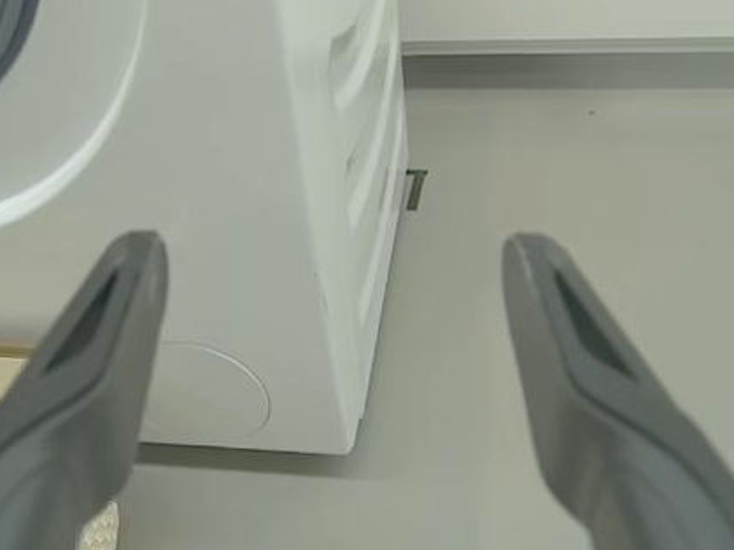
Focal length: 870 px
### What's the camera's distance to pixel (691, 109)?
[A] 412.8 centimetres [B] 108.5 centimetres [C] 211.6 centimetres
[B] 108.5 centimetres

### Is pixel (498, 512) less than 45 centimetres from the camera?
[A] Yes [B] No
[B] No

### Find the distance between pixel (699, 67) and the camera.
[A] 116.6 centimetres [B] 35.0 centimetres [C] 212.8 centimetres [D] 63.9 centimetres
[A] 116.6 centimetres

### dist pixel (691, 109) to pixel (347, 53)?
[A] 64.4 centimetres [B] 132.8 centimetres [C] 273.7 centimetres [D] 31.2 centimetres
[A] 64.4 centimetres

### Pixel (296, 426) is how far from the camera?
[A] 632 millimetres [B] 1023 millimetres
[A] 632 millimetres

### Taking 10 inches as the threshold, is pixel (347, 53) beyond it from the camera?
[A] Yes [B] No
[A] Yes

